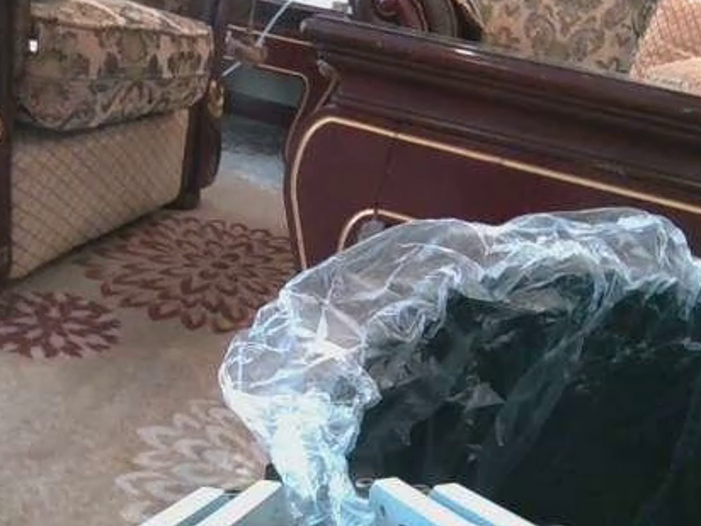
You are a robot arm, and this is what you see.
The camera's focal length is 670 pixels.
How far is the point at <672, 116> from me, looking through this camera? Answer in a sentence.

From the lens, the point at <672, 116> is about 0.70m away.

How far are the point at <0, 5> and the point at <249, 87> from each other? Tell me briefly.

Straight-line distance, the point at <0, 5> to the point at <249, 87>: 2.12m.

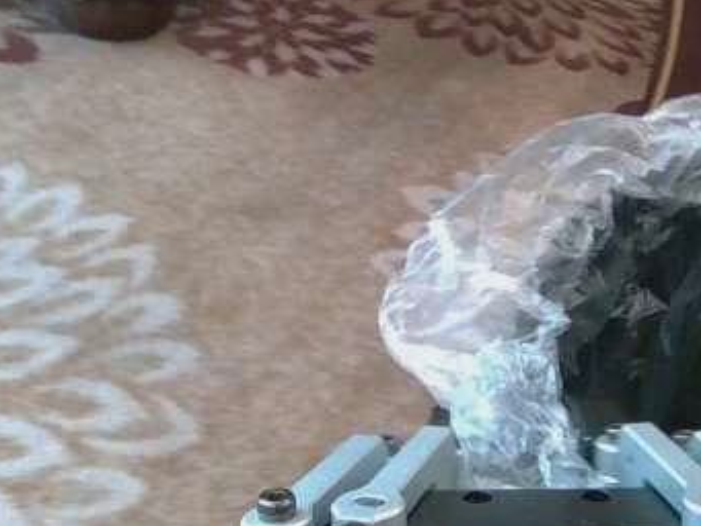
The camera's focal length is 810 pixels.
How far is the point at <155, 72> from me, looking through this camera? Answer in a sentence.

From the lens, the point at <155, 72> is about 0.78m away.

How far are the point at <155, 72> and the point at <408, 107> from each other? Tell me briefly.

Straight-line distance, the point at <155, 72> to the point at <408, 107>: 0.24m.

